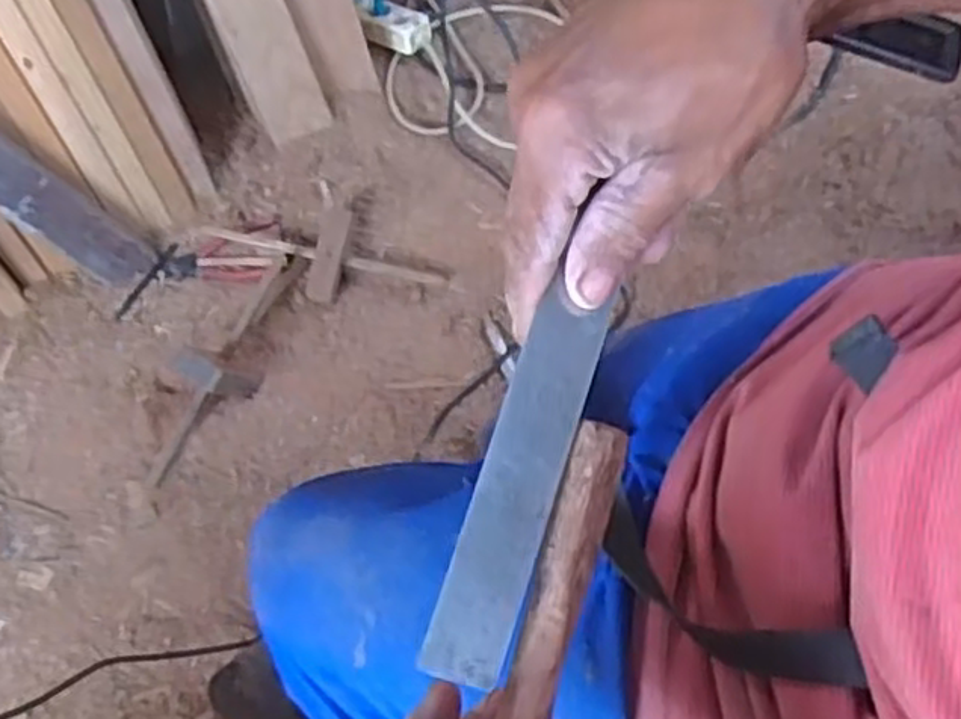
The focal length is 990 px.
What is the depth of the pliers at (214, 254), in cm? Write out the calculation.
Edge pixels: (163, 275), (280, 228)
Physical size parallel to the image plane ~ 18.1 cm
Apparent size = sqrt((280 - 163)**2 + (275 - 228)**2) = 126 px
Depth = focal length * physical size / apparent size = 990 * 18.1 / 126 = 142.2 cm
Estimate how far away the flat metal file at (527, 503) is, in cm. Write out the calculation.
Edge pixels: (579, 308), (454, 682)
Physical size parallel to the image plane ~ 13.7 cm
Apparent size = sqrt((579 - 454)**2 + (682 - 308)**2) = 394 px
Depth = focal length * physical size / apparent size = 990 * 13.7 / 394 = 34.4 cm
